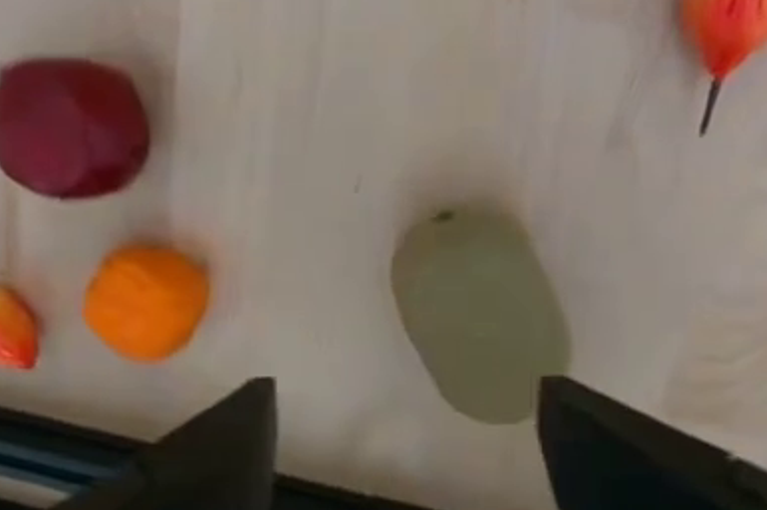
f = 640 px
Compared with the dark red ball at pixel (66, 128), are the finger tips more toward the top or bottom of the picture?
bottom
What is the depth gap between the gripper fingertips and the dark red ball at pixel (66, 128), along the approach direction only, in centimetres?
roughly 10.1 cm
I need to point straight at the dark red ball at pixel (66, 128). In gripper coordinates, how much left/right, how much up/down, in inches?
left by 3.7 in; up by 1.3 in
